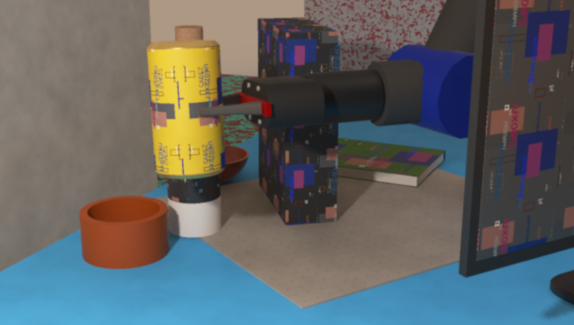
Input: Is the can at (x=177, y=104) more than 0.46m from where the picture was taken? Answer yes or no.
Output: yes
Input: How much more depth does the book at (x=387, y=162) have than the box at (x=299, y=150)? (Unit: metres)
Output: approximately 0.222m
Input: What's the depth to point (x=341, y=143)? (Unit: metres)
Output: approximately 1.209m
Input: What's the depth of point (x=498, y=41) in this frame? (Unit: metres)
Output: approximately 0.527m
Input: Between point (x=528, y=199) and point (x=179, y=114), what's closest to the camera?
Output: point (x=528, y=199)
